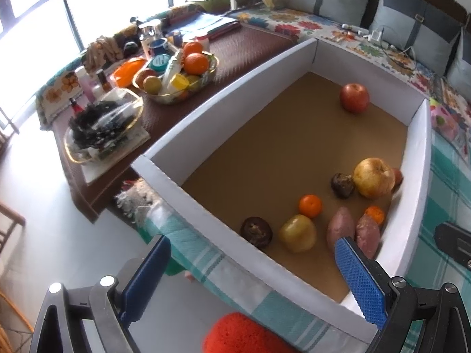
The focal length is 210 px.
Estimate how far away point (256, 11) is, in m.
0.990
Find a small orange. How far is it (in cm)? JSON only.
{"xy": [309, 205], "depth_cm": 27.3}
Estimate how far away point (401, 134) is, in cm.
38.3
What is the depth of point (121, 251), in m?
0.834
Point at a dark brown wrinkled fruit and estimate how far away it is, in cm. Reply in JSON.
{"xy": [257, 231], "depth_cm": 25.4}
